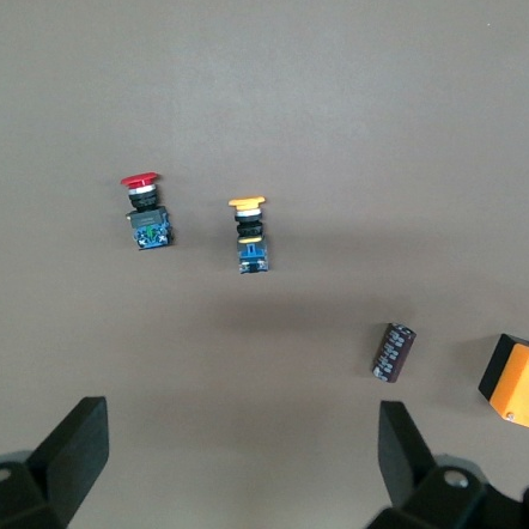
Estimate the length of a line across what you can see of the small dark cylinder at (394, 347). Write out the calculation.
Physical size ≈ 6.7 cm
Opposite edges: (380, 380), (403, 326)
Size in the image = √((403 − 380)² + (380 − 326)²) = 59 px
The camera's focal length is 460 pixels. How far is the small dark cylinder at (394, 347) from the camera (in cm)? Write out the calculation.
Distance = focal length × physical size ÷ size in the image = 460 × 6.7 ÷ 59 = 52.2 cm
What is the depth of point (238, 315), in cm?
53.6
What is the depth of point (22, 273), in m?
0.525
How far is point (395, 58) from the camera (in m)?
0.483
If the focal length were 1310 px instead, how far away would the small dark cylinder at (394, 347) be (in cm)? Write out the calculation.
Distance = focal length × physical size ÷ size in the image = 1310 × 6.7 ÷ 59 = 148.8 cm
